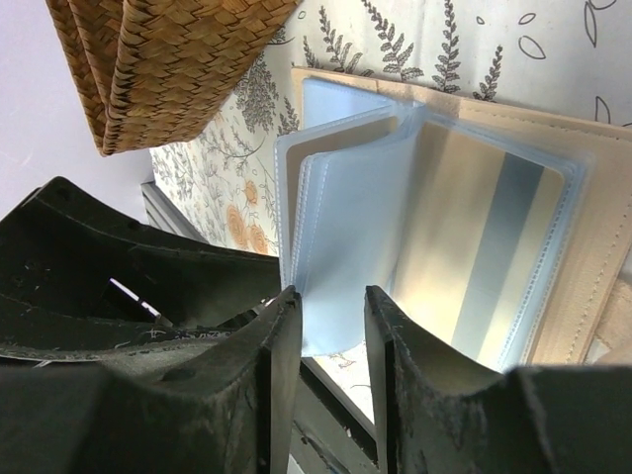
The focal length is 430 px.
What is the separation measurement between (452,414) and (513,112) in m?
0.111

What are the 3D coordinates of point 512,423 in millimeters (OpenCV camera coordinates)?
(17, 16, 35)

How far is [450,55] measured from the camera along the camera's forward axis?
144 millimetres

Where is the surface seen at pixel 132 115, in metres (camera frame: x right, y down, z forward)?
(-0.115, -0.077, 0.274)

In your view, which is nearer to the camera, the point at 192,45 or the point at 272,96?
the point at 192,45

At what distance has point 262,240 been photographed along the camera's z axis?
0.327 meters

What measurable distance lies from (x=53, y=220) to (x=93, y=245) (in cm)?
1.9

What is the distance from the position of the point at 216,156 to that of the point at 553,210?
11.26 inches

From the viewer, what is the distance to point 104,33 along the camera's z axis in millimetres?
275

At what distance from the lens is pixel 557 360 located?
0.462ft

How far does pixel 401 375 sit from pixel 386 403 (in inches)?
0.85

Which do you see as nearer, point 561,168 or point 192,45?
point 561,168

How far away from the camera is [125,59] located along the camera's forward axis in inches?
8.11

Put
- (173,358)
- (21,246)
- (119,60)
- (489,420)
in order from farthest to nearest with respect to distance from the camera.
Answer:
(119,60)
(21,246)
(173,358)
(489,420)

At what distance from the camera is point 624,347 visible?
0.393 ft

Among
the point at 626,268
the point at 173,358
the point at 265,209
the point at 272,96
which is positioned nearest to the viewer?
the point at 626,268

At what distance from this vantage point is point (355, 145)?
139 mm

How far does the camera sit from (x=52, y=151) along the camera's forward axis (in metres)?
0.576

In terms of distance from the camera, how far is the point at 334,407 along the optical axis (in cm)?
30.8

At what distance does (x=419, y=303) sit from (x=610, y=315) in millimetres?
82

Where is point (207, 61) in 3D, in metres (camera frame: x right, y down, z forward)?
(-0.058, -0.094, 0.233)

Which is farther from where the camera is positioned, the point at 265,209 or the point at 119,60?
the point at 265,209
